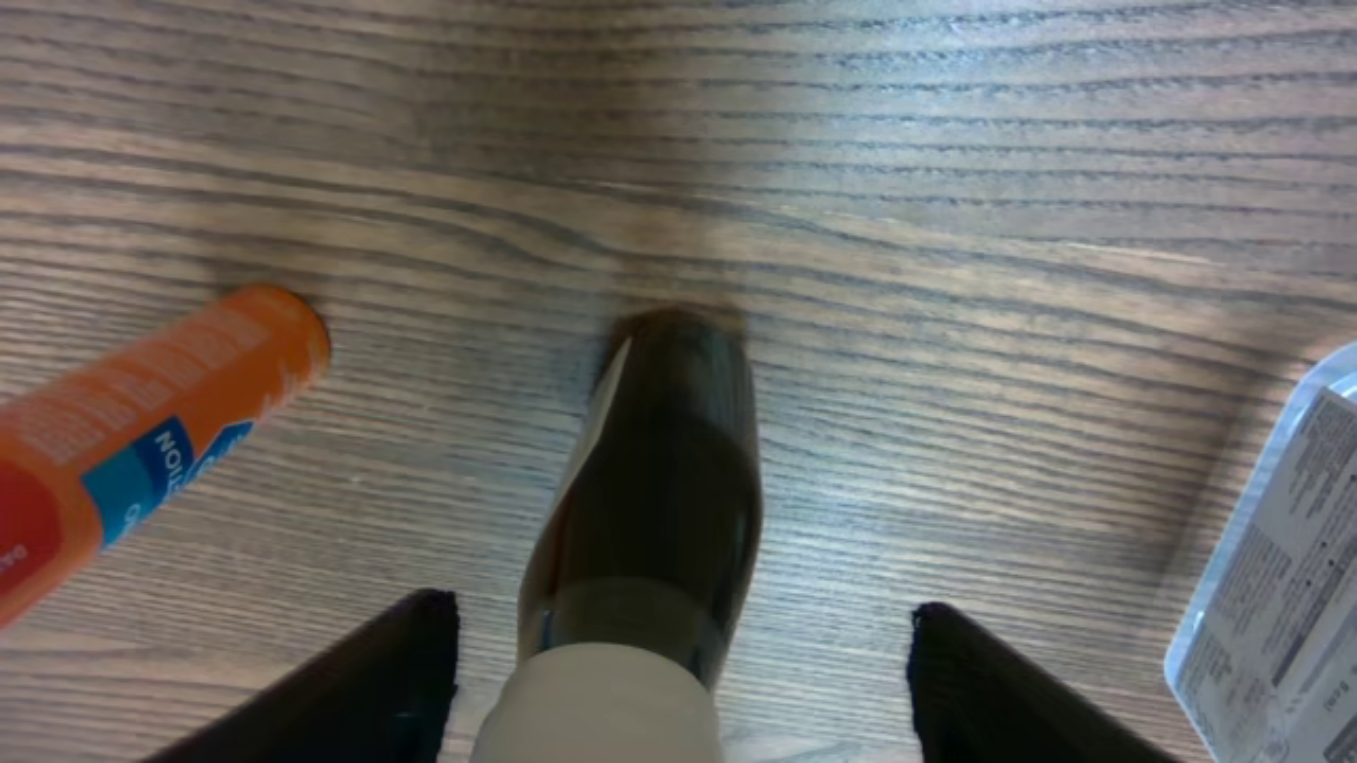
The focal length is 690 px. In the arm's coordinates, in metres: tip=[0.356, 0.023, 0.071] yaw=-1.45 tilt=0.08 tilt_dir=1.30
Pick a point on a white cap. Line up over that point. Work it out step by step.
White cap: pixel (605, 702)
Going straight down, the gripper lands at: (700, 388)
Gap right in the picture ≈ -0.006 m
Gap up in the picture ≈ 0.010 m (measured in the arm's xy plane; from this camera angle, the point appears below the landing spot)
Picture right, in the arm's axes = (cos(yaw), sin(yaw)) = (cos(-1.45), sin(-1.45)) = (0.121, -0.993)
Picture up, in the arm's axes = (-sin(yaw), cos(yaw)) = (0.993, 0.121)
Move = gap right × picture right + gap up × picture up = -0.006 × (0.121, -0.993) + 0.010 × (0.993, 0.121) = (0.009, 0.007) m
Goal = tip + move = (0.356, 0.023) + (0.009, 0.007) = (0.365, 0.030) m
Distance to move = √(0.009² + 0.007²) = 0.011 m
Lined up already (within 0.02 m)? 0.011 < 0.02, so yes
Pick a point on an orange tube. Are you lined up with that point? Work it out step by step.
Orange tube: pixel (111, 435)
Going straight down, the gripper lands at: (700, 388)
Gap right in the picture ≈ -0.094 m
Gap up in the picture ≈ 0.015 m (measured in the arm's xy plane; from this camera angle, the point appears below the landing spot)
Picture right, in the arm's axes = (cos(yaw), sin(yaw)) = (cos(-1.45), sin(-1.45)) = (0.121, -0.993)
Picture up, in the arm's axes = (-sin(yaw), cos(yaw)) = (0.993, 0.121)
Move = gap right × picture right + gap up × picture up = -0.094 × (0.121, -0.993) + 0.015 × (0.993, 0.121) = (0.004, 0.095) m
Goal = tip + move = (0.356, 0.023) + (0.004, 0.095) = (0.360, 0.118) m
Distance to move = √(0.004² + 0.095²) = 0.095 m
Lined up (within 0.02 m)? 0.095 ≥ 0.02, so no
